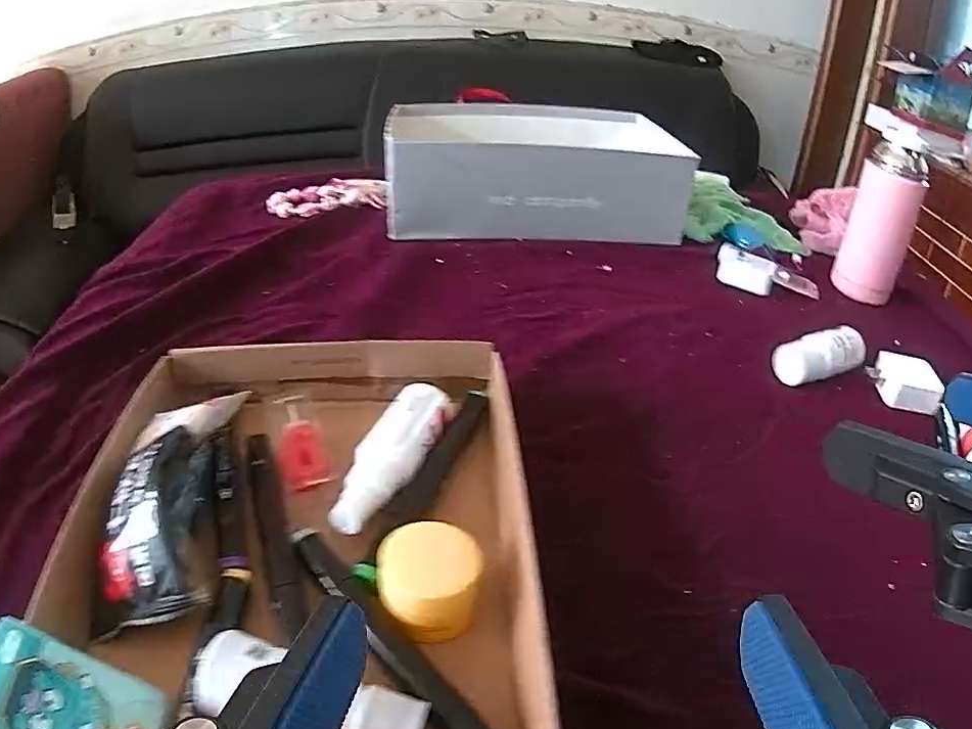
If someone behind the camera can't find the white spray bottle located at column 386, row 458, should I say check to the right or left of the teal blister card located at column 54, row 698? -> Right.
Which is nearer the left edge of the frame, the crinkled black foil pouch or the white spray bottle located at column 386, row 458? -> The crinkled black foil pouch.
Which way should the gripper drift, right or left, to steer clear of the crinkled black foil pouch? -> Right.
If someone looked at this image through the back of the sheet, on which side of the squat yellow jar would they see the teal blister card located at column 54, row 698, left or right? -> Right.
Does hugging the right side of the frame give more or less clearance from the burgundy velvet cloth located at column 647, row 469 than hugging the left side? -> Less.
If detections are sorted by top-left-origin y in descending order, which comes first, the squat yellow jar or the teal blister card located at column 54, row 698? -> The teal blister card.
